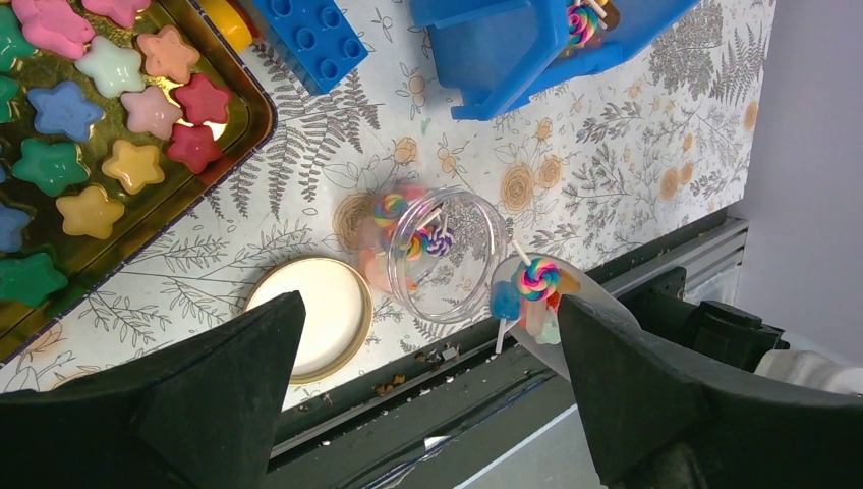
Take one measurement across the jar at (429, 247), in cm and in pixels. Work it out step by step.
Physical size ≈ 9.0 cm
Endpoints: (407, 310), (452, 187)
Size in pixels = √((452 − 407)² + (310 − 187)²) = 131 px
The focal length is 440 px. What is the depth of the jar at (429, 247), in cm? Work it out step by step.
Distance from the camera = focal length × physical size / size in pixels = 440 × 9.0 / 131 = 30.2 cm
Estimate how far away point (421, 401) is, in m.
0.364
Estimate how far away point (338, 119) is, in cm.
26.6
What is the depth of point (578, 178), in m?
0.416
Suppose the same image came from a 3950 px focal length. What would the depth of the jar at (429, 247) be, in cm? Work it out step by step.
Distance from the camera = focal length × physical size / size in pixels = 3950 × 9.0 / 131 = 271.4 cm
